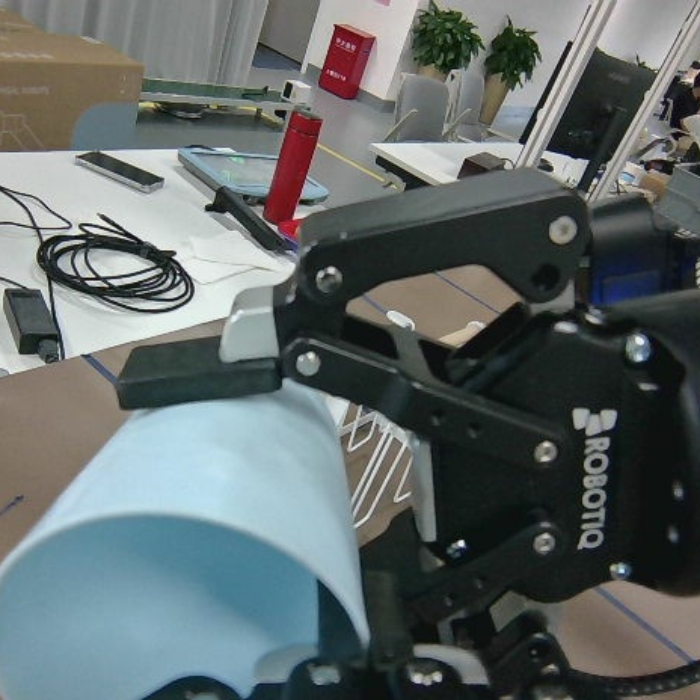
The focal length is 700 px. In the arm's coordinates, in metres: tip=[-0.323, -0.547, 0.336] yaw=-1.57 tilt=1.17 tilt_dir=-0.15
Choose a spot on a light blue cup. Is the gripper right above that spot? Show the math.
Light blue cup: pixel (177, 564)
Going straight down, the gripper lands: below the image
Gap right in the image ≈ -0.044 m
Gap up in the image ≈ 0.019 m
Image right, in the arm's axes = (cos(yaw), sin(yaw)) = (cos(-1.57), sin(-1.57)) = (0.001, -1.000)
Image up, in the arm's axes = (-sin(yaw), cos(yaw)) = (1.000, 0.001)
Move = gap right × image right + gap up × image up = -0.044 × (0.001, -1.000) + 0.019 × (1.000, 0.001) = (0.019, 0.044) m
New position = tip + move = (-0.323, -0.547) + (0.019, 0.044) = (-0.304, -0.503) m
Distance to move = √(0.019² + 0.044²) = 0.048 m
Lined up (within 0.02 m)? 0.048 ≥ 0.02, so no
